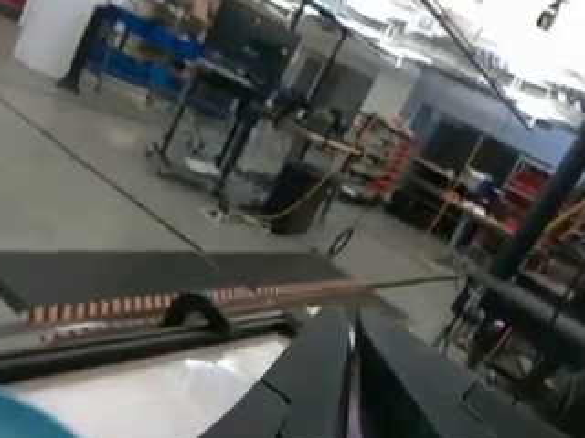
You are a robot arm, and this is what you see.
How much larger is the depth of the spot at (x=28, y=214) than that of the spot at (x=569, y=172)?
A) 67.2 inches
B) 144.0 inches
A
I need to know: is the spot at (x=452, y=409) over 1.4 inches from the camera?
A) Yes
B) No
A
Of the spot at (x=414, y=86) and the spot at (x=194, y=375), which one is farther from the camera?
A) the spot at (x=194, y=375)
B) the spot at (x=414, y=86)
B
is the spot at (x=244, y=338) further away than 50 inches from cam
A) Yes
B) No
B
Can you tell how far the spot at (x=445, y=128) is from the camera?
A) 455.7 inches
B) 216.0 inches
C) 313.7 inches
B
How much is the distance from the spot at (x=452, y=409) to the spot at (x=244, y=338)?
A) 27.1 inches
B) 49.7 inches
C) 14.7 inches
A
